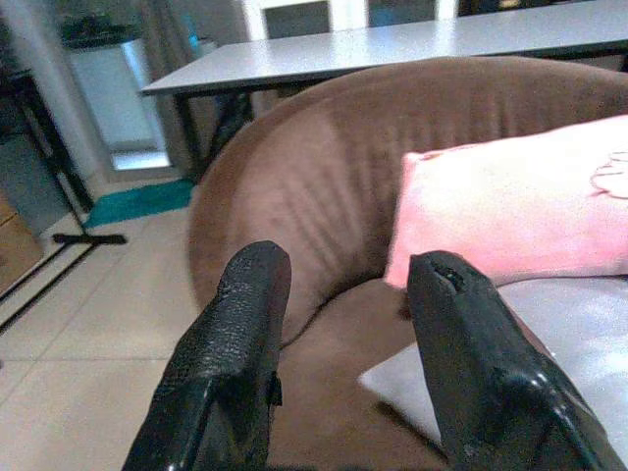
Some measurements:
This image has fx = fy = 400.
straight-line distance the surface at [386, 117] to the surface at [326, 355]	412 mm
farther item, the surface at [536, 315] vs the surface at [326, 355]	the surface at [326, 355]
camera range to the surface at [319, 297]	700 mm
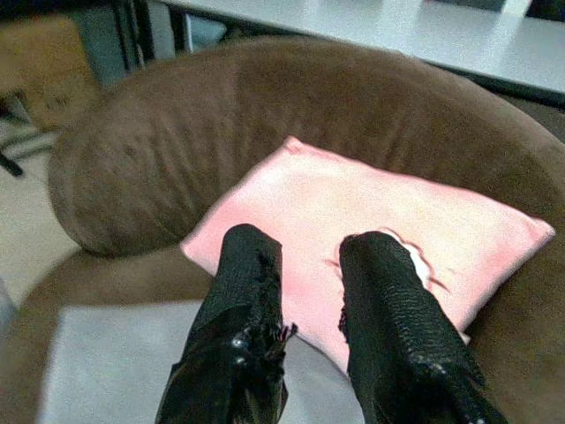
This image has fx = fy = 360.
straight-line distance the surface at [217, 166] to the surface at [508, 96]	486 mm
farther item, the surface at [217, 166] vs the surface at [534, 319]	the surface at [217, 166]
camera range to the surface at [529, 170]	445 mm
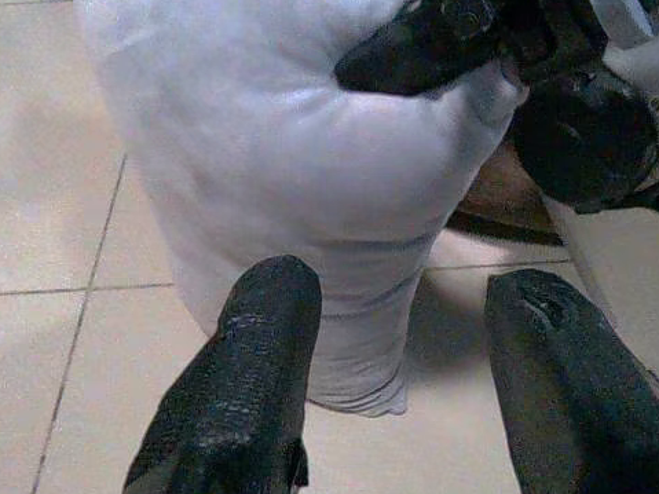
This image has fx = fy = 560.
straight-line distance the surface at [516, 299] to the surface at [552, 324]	9 mm
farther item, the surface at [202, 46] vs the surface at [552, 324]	the surface at [202, 46]
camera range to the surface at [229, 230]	341 mm
